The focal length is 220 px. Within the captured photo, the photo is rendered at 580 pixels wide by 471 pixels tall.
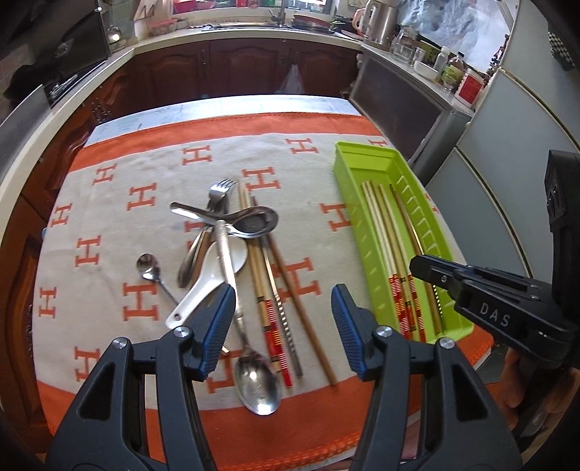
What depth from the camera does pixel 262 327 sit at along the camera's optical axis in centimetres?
20.1

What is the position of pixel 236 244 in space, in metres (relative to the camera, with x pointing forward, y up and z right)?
(0.240, -0.018, -0.052)

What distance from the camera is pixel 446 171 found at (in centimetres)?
58.9

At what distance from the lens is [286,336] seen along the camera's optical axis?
200mm

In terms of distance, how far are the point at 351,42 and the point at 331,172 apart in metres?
0.972

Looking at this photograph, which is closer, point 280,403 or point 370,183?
point 280,403

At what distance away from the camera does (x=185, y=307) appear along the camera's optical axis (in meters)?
0.178

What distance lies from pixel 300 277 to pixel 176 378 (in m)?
0.193

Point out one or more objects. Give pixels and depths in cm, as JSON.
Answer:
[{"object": "cloth", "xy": [120, 203], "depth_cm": 25.7}, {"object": "tray", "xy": [353, 225], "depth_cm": 27.4}]

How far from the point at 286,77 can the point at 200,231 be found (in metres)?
0.999

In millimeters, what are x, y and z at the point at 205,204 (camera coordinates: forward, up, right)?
(274, 30, -101)

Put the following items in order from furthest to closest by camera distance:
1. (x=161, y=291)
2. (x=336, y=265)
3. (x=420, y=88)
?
1. (x=420, y=88)
2. (x=336, y=265)
3. (x=161, y=291)

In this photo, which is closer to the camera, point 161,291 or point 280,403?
point 280,403

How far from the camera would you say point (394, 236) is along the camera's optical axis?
0.280m

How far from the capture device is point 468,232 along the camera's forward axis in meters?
0.519

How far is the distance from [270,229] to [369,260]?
0.115 m

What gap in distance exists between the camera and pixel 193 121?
1.229 ft

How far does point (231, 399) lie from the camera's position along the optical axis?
15.8cm
